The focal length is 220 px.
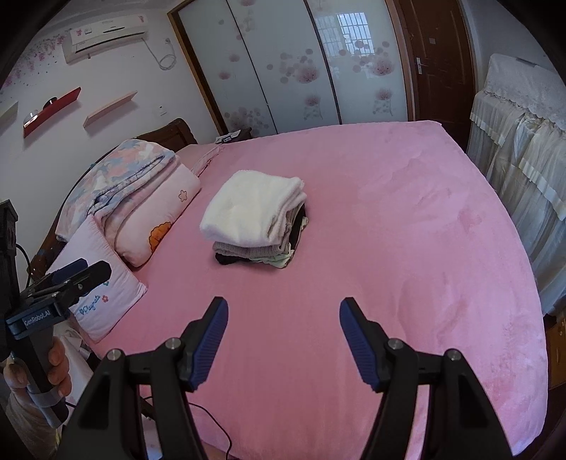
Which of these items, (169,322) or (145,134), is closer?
(169,322)

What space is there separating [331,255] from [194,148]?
1.554 meters

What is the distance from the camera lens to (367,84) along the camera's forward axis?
4.842ft

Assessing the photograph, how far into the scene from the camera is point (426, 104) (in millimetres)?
1778

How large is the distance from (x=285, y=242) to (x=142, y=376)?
0.550 metres

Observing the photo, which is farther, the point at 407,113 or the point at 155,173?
the point at 407,113

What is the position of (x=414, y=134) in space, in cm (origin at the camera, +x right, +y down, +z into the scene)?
(76.3, -63.5, 96.8)

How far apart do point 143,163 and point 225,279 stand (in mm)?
724

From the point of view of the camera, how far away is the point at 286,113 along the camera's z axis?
1958 mm

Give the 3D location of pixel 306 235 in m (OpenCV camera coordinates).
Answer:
(0.075, -0.024, 0.675)

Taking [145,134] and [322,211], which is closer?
[322,211]

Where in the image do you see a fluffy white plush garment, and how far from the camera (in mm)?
(253,212), 621 mm

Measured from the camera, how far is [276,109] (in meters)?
1.955

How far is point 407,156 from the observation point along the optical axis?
2.712 feet

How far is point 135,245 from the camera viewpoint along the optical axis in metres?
0.777

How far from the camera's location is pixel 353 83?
152.0cm

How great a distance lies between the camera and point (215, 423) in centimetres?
34.4

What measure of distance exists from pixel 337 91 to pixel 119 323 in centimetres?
233.1

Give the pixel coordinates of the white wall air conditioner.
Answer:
(106,37)
